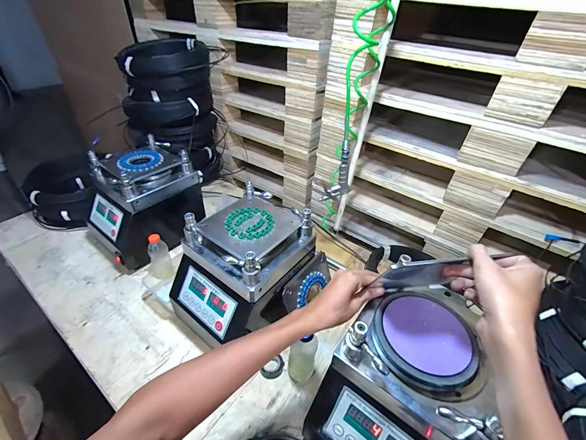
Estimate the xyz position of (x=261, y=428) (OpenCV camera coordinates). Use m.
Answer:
(-0.061, 0.405, 0.537)

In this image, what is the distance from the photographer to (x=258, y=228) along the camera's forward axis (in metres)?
0.582

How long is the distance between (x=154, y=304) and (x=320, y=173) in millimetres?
704

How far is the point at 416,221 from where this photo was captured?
94.6cm

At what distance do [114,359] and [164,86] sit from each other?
2.841 ft

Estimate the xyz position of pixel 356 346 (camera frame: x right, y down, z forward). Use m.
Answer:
(0.092, 0.181, 0.397)

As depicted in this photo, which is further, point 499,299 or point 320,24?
point 320,24

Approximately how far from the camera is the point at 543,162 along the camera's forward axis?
2.616 ft

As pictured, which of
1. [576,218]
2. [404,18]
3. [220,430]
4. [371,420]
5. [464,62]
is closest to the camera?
[371,420]

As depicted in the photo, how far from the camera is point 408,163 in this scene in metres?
1.037

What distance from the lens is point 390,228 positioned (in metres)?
1.098

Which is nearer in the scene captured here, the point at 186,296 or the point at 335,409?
the point at 335,409

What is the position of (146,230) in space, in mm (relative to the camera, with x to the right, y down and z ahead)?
(-487, 33, 918)

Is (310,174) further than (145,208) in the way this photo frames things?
Yes

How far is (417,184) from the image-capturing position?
87.6 cm

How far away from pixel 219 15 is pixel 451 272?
118.4cm

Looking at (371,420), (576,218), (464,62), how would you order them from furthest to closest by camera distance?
(576,218), (464,62), (371,420)

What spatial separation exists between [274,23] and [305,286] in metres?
1.915

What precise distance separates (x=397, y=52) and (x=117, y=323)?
99.1 centimetres

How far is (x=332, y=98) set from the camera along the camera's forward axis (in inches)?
35.66

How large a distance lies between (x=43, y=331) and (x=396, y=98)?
2.029 metres

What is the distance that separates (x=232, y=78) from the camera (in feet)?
3.796

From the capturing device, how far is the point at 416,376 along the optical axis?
374mm
